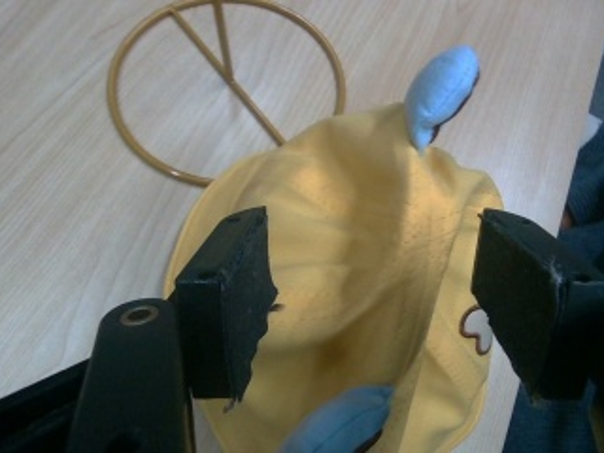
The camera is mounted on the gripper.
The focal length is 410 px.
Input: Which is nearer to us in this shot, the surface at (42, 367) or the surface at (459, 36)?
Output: the surface at (42, 367)
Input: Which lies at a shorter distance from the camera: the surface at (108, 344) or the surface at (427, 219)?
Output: the surface at (108, 344)
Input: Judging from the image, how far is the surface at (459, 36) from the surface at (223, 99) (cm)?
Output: 19.6 centimetres
